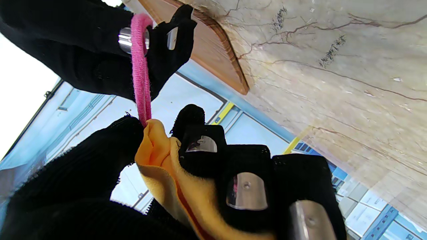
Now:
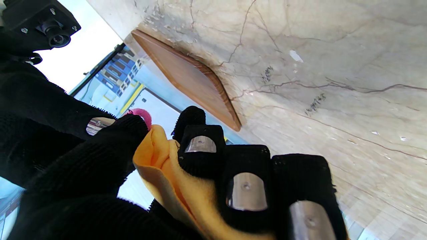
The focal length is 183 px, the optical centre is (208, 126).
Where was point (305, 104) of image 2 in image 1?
[320, 53]
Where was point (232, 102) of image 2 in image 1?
[239, 61]
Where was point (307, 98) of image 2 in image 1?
[323, 45]
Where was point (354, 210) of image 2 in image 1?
[360, 172]
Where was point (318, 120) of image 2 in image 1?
[333, 71]
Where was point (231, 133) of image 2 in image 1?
[238, 98]
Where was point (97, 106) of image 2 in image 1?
hidden
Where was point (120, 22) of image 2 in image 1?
out of view
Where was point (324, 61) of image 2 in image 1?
out of view
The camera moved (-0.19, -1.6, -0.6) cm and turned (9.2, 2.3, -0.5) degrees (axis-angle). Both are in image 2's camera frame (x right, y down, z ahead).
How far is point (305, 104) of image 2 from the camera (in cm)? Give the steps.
In image 1: (320, 53)
Lens distortion: small
With the camera's turn undone = (320, 53) rotated by (-9.2, -2.3, 0.5) degrees = (306, 87)
Shift in y = 87 - 104 = -17 px
Pixels from centre = 87 - 126 = -39 px
Depth = (focal length * move down - pixels from centre * move ahead) / shift = (183 * (-1.6) - (-39) * (-0.6)) / (-17) = (-292.8 - 23.4) / (-17) = -316.2 / (-17) = 18.6 cm
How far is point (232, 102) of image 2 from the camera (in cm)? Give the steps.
In image 1: (239, 61)
Lens distortion: small
With the camera's turn undone = (239, 61) rotated by (-9.2, -2.3, 0.5) degrees = (231, 93)
Shift in y = 93 - 102 = -9 px, too small to triangulate
Depth by eye ~ 34.3 cm
